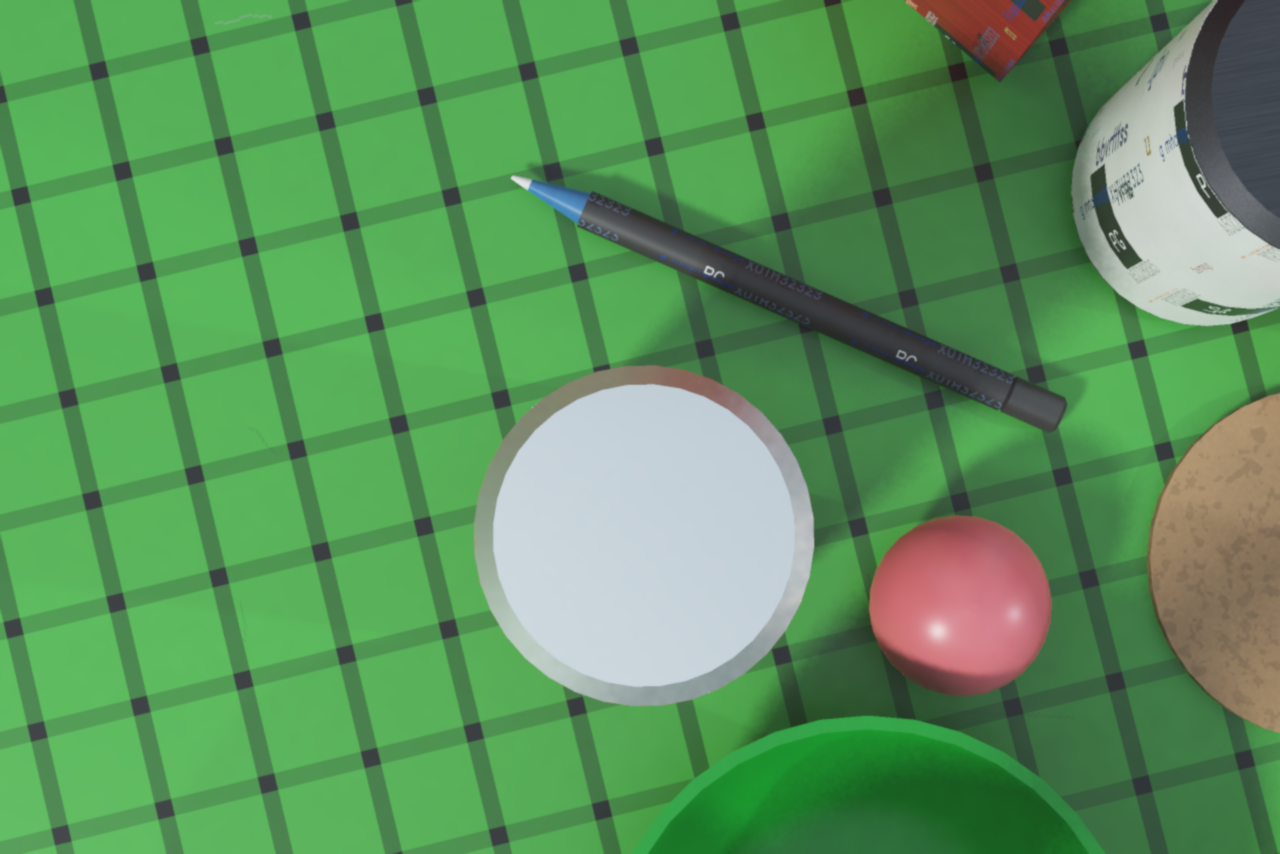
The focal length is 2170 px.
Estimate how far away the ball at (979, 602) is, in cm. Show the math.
Real span ≈ 4.2 cm
Opposite edges: (871, 620), (1049, 591)
Span in the image = √((1049 − 871)² + (620 − 591)²) = 180 px
Distance from the camera = focal length × real span ÷ span in the image = 2170 × 4.2 ÷ 180 = 50.6 cm
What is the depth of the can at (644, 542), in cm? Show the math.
Real span ≈ 6.5 cm
Opposite edges: (644, 366), (644, 705)
Span in the image = 705 − 366 = 339 px
Distance from the camera = focal length × real span ÷ span in the image = 2170 × 6.5 ÷ 339 = 41.6 cm
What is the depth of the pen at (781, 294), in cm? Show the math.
Real span ≈ 14.8 cm
Opposite edges: (512, 177), (1062, 417)
Span in the image = √((1062 − 512)² + (417 − 177)²) = 600 px
Distance from the camera = focal length × real span ÷ span in the image = 2170 × 14.8 ÷ 600 = 53.5 cm
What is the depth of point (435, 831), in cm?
53.4
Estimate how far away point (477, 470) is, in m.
0.54
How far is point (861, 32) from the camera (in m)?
0.55
